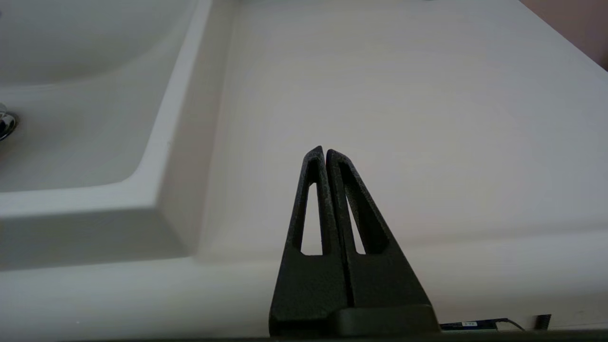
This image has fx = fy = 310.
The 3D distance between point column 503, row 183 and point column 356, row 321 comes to 22 centimetres.
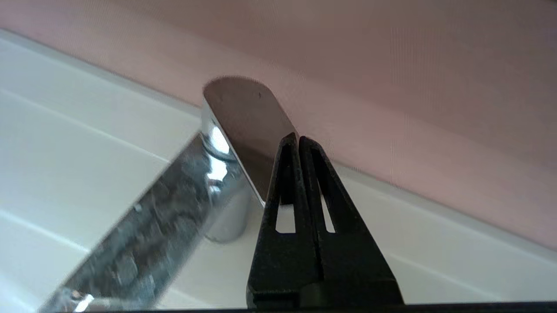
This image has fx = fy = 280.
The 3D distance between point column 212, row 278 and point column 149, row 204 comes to 12 centimetres.
